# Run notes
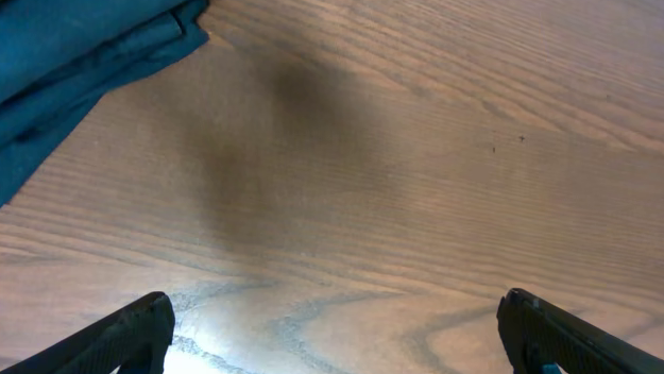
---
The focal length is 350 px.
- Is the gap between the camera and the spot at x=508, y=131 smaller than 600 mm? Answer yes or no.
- Yes.
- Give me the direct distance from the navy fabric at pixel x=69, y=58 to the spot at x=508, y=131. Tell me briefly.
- They're about 363 mm apart.
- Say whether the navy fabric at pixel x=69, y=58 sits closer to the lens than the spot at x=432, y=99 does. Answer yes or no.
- Yes.
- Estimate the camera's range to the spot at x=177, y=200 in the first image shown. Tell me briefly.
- About 258 mm.
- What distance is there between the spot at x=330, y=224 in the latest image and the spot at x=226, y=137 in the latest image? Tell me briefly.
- I'd say 109 mm.
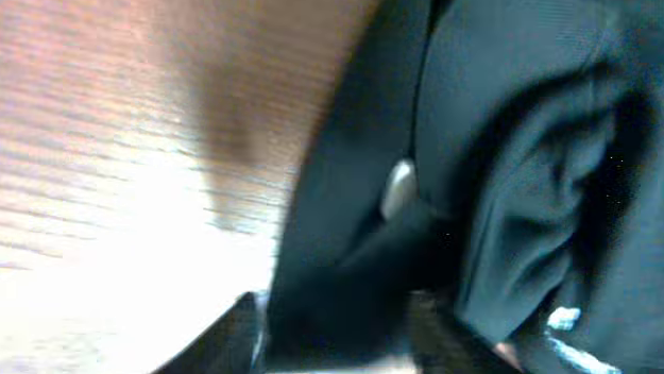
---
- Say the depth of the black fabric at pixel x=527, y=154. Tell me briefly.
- Close to 154 mm.
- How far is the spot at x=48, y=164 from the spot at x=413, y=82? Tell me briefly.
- I'd say 143 mm.
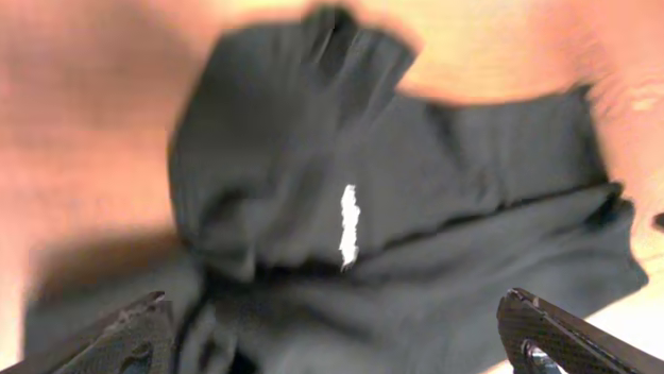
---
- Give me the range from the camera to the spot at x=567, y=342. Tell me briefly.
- Its depth is about 69 mm.
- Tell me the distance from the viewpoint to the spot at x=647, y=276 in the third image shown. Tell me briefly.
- 501 mm from the camera.
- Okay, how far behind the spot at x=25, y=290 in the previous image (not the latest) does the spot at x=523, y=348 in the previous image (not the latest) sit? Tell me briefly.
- 40 mm, approximately.
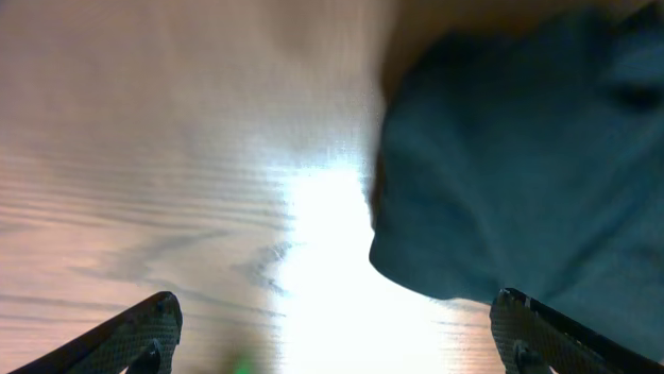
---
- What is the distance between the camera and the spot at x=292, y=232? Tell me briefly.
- The depth is 249 mm.
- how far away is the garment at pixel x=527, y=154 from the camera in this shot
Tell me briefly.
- It's about 175 mm away.
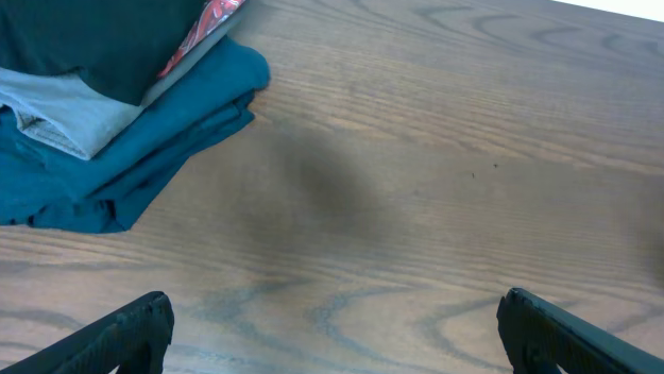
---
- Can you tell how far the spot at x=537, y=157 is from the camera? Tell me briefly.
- I'd estimate 455 mm.
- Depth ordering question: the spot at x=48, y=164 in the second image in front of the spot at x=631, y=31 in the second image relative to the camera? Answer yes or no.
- Yes.
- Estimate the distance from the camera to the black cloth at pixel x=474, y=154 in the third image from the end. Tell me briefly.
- 361 mm.
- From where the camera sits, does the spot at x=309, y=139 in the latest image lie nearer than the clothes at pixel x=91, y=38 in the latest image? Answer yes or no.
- No.
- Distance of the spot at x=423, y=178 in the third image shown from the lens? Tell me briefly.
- Its depth is about 326 mm.
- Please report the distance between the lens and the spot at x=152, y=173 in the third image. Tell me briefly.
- 223 mm or so.
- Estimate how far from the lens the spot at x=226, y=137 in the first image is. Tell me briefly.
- 274 mm from the camera.
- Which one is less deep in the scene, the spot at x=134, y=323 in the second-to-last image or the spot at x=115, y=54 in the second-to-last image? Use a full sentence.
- The spot at x=134, y=323 in the second-to-last image is in front.
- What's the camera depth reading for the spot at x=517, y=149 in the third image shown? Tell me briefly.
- That's 396 mm.
